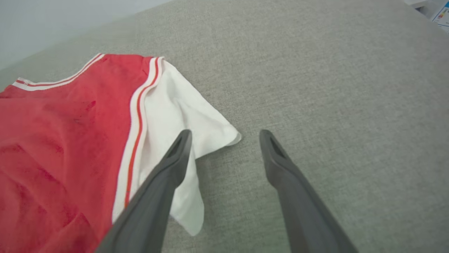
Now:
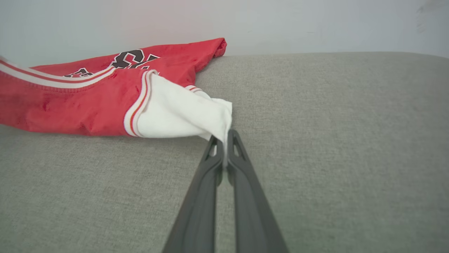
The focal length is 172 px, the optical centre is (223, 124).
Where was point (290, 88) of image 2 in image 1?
[184, 17]
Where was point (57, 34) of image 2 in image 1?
out of view
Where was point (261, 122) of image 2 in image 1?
[160, 47]
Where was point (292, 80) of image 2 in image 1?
[186, 11]
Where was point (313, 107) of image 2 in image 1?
[200, 24]
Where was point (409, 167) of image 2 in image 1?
[265, 39]
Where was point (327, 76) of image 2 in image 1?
out of view
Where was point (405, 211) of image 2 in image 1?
[259, 65]
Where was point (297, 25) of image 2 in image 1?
out of view
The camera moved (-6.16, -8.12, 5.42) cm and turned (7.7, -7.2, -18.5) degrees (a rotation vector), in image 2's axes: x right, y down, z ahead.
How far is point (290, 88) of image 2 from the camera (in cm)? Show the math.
In image 1: (184, 17)
Lens distortion: small
With the camera's turn undone = (184, 17) rotated by (-7.7, 7.2, 18.5) degrees = (237, 44)
Parallax in x = 237 - 290 = -53 px
Pixels from centre = 237 - 223 = 14 px
Depth = (focal length * move right - pixels from centre * move ahead) / parallax = (172 * (-6.16) - 14 * 5.42) / (-53) = (-1059.52 - 75.88) / (-53) = -1135.4 / (-53) = 21.4 cm
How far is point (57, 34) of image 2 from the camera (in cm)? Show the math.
In image 1: out of view, so can't triangulate
Estimated depth ≈ 48.4 cm
